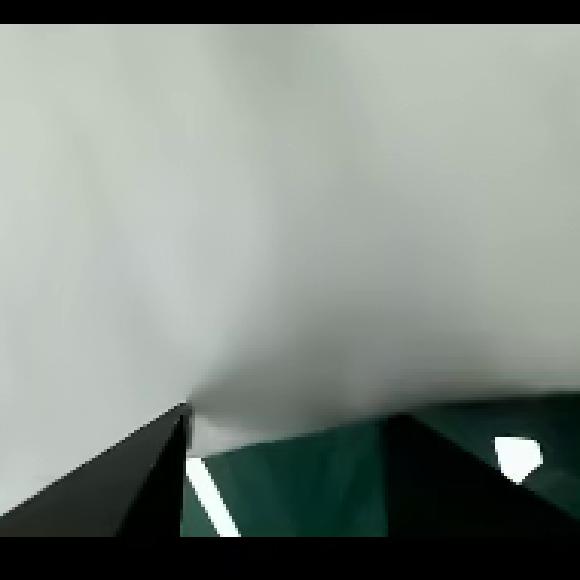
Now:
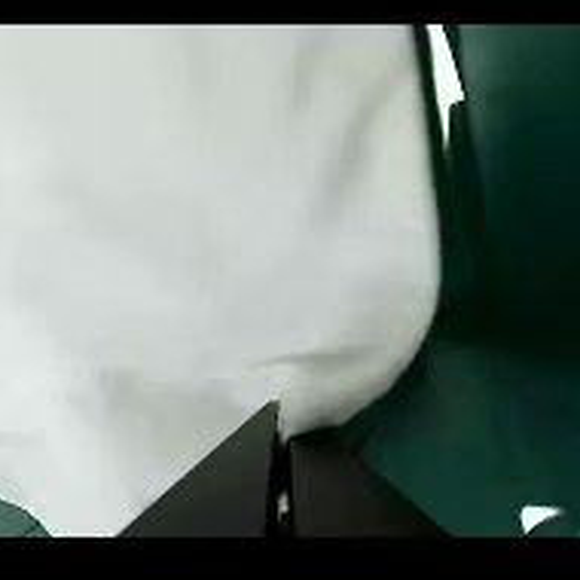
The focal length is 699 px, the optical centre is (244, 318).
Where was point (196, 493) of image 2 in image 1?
on the gripper
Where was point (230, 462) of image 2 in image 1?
on the gripper
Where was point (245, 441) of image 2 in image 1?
on the gripper
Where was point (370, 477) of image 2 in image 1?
on the gripper
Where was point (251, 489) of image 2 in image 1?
on the gripper
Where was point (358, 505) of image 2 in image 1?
on the gripper
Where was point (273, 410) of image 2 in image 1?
on the gripper
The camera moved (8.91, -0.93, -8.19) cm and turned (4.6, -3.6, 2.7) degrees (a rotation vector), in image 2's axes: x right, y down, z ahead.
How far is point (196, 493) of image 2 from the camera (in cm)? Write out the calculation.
In image 1: it moves with the camera, so can't triangulate
Depth by eye ≈ 11.7 cm
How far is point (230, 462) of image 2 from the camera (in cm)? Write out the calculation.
In image 1: it moves with the camera, so can't triangulate
Depth by eye ≈ 13.0 cm
